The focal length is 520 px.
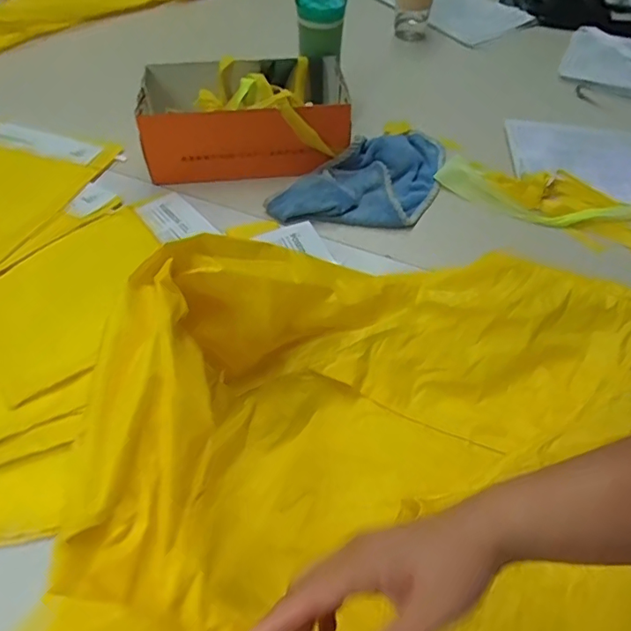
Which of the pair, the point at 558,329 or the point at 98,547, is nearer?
the point at 98,547

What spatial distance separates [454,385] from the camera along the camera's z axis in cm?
55.2

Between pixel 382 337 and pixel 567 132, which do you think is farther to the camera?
pixel 567 132

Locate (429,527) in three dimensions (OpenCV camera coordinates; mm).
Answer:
(64, 119, 291)

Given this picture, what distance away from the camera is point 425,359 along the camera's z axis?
1.835 feet

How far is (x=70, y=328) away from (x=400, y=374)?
1.233 ft

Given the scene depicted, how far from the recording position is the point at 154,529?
29.1 cm

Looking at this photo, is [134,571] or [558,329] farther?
[558,329]

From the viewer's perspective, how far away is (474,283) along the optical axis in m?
0.592

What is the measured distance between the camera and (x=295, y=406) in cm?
52.6

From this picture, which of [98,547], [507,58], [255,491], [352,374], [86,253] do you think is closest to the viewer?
[98,547]

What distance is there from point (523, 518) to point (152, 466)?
8.58 inches

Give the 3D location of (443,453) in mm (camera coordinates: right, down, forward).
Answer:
(128, 138, 516)

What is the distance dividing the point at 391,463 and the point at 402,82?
110.0 cm

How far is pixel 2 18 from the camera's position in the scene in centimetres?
113.1

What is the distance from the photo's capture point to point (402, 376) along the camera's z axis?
21.71 inches

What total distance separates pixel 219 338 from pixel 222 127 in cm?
36.2

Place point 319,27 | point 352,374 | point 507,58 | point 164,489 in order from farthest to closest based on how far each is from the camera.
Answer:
point 507,58
point 319,27
point 352,374
point 164,489

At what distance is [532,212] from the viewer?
752 millimetres

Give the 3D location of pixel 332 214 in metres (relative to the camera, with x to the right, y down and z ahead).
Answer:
(0.024, -0.142, 0.725)

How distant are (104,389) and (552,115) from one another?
3.845ft

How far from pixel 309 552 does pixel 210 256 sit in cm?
27.7

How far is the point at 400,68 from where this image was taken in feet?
3.984
